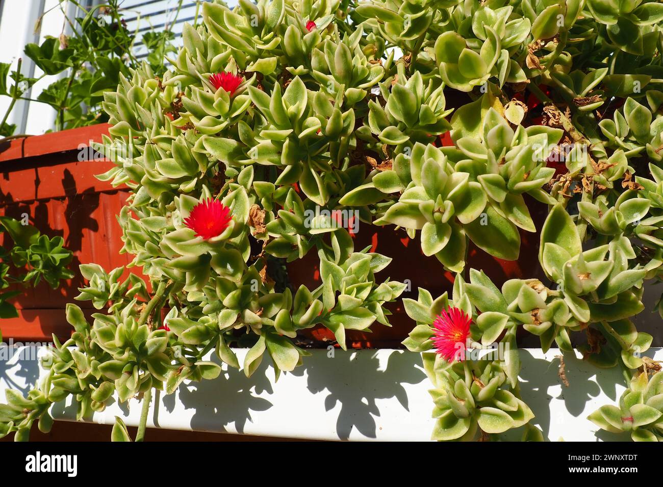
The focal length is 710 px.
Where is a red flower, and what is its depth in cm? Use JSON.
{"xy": [451, 334], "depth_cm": 34.3}
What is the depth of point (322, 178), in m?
0.389
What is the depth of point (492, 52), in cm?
36.1
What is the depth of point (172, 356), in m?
0.402
